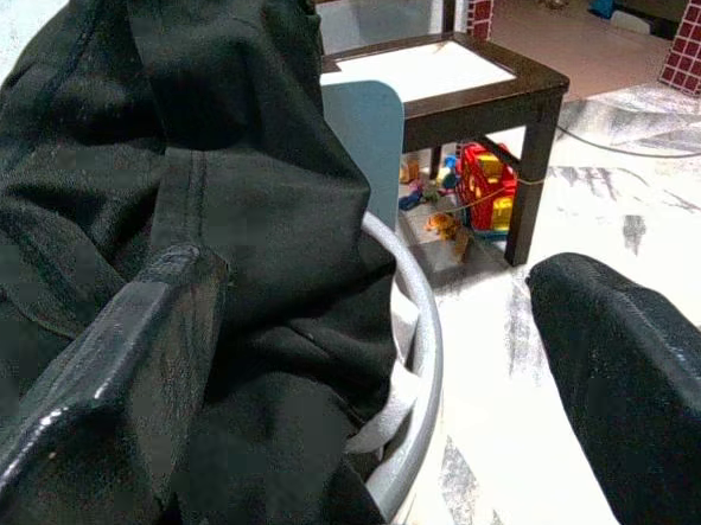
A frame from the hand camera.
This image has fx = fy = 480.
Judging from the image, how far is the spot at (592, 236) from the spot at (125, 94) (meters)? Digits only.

1.101

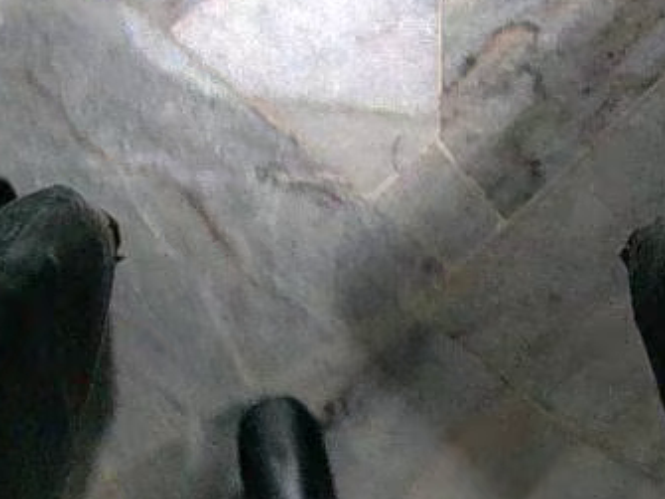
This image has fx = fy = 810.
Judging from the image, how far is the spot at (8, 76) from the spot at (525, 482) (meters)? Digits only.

0.531

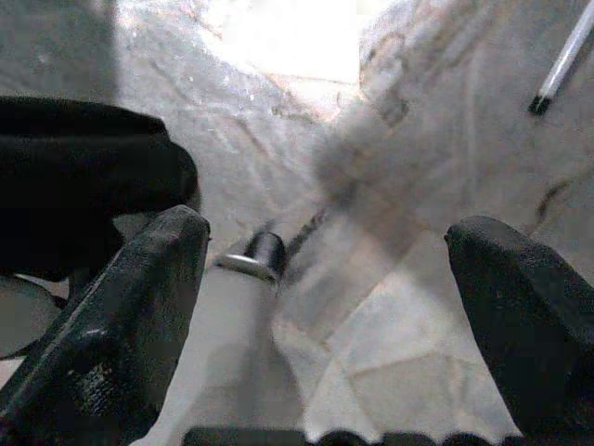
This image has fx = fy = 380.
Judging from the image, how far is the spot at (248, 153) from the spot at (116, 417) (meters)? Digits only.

0.574

